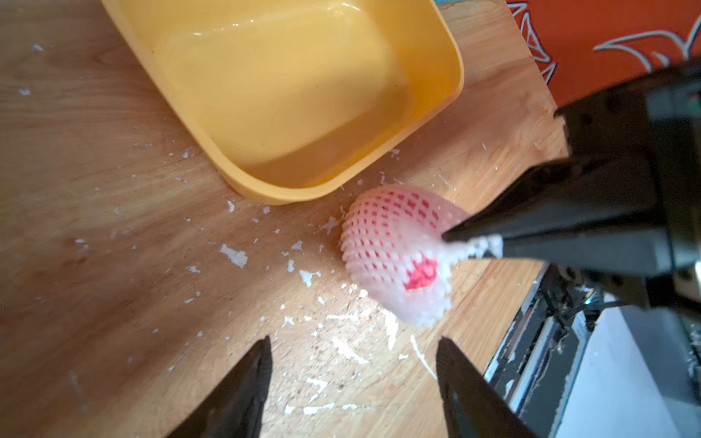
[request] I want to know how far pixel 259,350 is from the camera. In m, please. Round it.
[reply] 0.08
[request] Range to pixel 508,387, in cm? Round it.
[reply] 27
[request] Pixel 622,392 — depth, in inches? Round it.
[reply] 15
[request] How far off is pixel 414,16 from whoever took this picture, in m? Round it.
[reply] 0.24
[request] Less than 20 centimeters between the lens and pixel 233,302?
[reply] yep
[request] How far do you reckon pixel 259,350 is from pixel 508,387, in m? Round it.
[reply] 0.31
